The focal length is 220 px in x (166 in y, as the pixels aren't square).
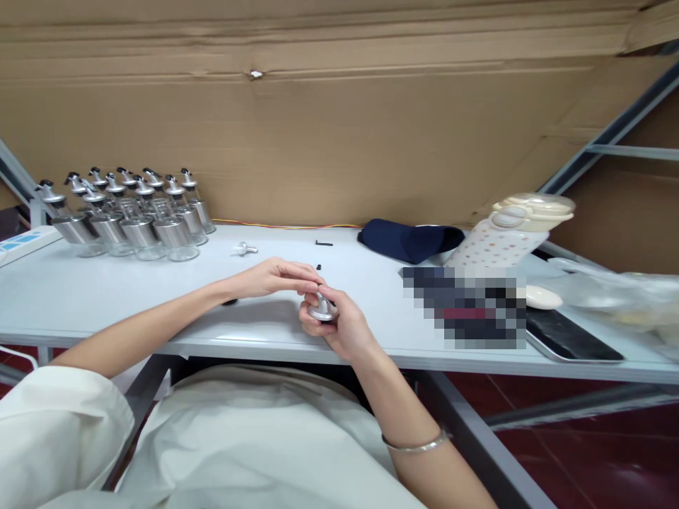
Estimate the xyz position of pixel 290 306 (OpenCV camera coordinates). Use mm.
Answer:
(-69, 98, 311)

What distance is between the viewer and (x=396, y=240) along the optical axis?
492mm

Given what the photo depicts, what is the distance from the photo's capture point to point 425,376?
1.489 ft

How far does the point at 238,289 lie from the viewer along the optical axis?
0.776 ft

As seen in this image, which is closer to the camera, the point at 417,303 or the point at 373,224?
the point at 417,303

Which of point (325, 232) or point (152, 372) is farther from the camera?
point (325, 232)

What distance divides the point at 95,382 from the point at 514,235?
0.542 m

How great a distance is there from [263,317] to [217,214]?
385 mm

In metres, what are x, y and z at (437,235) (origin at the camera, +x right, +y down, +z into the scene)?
(0.156, -0.044, 0.465)

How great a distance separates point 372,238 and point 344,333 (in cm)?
31.0

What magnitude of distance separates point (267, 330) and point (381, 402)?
0.144m

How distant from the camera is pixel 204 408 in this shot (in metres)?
0.287

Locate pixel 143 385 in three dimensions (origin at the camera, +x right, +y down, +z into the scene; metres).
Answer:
(-0.305, 0.281, 0.279)

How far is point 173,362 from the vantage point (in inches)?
14.56

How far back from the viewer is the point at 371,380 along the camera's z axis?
24.5 cm

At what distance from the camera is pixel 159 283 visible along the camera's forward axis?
0.368m

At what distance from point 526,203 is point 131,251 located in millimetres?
635

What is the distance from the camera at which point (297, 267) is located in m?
0.259

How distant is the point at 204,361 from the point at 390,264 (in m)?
0.484

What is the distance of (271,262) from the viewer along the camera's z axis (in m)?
0.252
